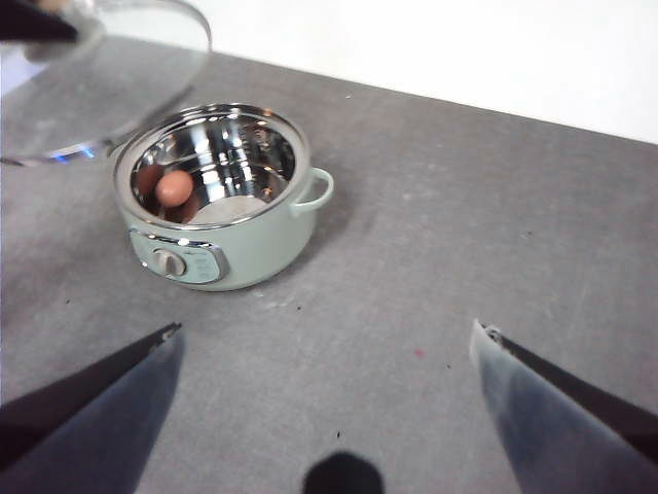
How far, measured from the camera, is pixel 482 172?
2.418 feet

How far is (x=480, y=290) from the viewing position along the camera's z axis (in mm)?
596

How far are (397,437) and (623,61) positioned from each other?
0.650 meters

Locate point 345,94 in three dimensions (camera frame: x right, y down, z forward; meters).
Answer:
(0.016, -0.288, 0.881)

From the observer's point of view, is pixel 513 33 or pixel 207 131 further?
pixel 513 33

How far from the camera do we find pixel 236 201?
2.172 feet

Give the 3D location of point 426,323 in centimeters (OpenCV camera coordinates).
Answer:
(10.9, 9.5, 56.7)

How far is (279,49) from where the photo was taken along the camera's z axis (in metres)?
0.929

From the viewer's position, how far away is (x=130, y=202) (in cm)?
53.2

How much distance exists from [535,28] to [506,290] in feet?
1.401

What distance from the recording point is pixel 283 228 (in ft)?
1.784

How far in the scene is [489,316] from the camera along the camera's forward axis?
22.54 inches

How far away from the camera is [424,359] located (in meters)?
0.537

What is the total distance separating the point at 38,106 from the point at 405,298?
771 mm

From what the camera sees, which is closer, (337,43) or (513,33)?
(513,33)

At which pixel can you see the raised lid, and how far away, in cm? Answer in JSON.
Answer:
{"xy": [103, 83], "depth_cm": 91.0}

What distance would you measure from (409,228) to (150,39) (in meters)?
0.755

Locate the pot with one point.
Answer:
(222, 220)

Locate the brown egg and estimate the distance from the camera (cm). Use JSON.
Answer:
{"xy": [175, 185], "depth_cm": 60.5}
